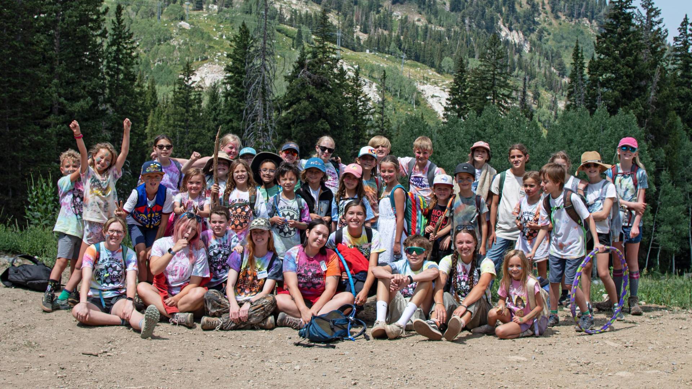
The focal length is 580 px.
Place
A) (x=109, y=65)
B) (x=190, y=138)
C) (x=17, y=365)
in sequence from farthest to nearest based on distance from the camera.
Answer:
(x=190, y=138) > (x=109, y=65) > (x=17, y=365)

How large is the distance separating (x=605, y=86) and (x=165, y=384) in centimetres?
5791

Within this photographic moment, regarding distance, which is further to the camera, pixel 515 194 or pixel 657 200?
pixel 657 200

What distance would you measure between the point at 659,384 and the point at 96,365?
459 centimetres

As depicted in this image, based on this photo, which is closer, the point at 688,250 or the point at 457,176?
the point at 457,176

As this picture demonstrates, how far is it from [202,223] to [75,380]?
2.62 metres

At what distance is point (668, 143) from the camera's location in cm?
5141

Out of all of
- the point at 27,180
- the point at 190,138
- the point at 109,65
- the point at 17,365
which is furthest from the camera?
the point at 190,138

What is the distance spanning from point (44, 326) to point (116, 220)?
50.8 inches

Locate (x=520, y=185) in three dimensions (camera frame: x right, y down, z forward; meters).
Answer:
(2.12, -0.11, 7.04)

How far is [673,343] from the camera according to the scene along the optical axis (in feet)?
19.3

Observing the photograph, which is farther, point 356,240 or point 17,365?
point 356,240

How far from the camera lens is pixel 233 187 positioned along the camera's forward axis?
6980mm

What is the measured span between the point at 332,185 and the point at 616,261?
368cm

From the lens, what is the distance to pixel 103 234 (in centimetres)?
669

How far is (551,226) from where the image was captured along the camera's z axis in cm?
651

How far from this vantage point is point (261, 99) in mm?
20297

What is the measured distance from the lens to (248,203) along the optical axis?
22.5ft

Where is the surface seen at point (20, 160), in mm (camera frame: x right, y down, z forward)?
(-15605, -1615, 27859)

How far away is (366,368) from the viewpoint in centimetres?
498

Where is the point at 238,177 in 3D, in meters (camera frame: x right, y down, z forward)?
(-1.28, -0.20, 6.95)

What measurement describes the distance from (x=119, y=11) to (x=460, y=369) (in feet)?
157

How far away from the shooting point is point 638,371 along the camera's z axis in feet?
16.3
